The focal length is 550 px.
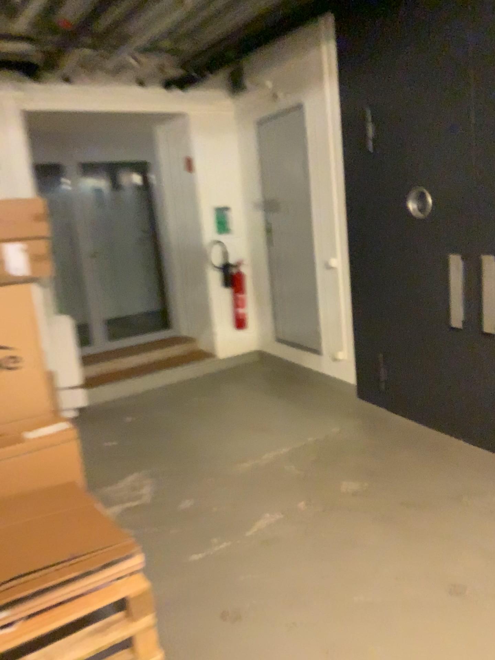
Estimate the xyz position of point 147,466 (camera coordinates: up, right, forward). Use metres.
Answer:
(-0.95, -0.66, 3.65)

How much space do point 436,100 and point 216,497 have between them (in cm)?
271

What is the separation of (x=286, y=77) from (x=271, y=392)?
2731mm

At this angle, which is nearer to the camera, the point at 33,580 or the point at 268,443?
the point at 33,580

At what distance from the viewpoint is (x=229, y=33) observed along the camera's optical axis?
4.02m

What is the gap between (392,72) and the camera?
12.0ft

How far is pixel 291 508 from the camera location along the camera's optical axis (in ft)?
9.81

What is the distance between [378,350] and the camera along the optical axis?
4.30m

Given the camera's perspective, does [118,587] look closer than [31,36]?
Yes

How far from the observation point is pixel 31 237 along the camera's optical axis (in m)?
3.18

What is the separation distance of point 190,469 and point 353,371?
1.76 meters

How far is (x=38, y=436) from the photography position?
2496 mm

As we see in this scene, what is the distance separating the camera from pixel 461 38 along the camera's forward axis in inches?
124

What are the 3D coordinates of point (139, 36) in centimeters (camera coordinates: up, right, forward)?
(197, -74, 380)

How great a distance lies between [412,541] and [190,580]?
105 centimetres

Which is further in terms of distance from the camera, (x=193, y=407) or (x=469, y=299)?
(x=193, y=407)

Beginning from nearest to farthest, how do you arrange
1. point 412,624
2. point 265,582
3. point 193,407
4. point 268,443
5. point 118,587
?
point 118,587 < point 412,624 < point 265,582 < point 268,443 < point 193,407

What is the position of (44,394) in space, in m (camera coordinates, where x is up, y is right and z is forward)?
(-0.34, -0.96, 2.62)

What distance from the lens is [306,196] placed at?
483 centimetres

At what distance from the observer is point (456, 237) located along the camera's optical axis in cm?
339

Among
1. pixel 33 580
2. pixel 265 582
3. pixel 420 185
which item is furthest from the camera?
pixel 420 185

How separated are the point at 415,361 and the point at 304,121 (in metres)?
2.25

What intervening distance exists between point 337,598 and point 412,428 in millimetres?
1890
